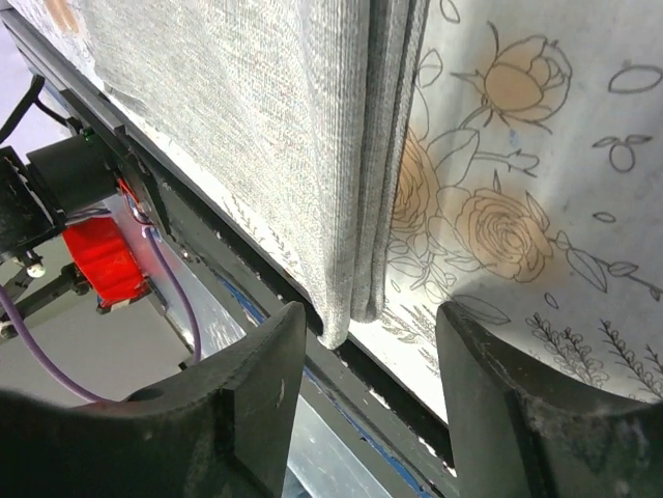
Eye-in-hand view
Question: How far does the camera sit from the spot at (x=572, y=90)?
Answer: 7.8 cm

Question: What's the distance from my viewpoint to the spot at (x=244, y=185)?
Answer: 23.1 cm

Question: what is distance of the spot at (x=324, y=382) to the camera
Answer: 30.0 cm

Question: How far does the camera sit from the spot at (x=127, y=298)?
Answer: 93.2 cm

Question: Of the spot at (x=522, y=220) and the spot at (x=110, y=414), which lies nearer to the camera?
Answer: the spot at (x=110, y=414)

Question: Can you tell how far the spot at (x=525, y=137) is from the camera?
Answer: 9.1 cm

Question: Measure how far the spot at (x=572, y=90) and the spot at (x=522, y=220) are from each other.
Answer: 3.3 cm

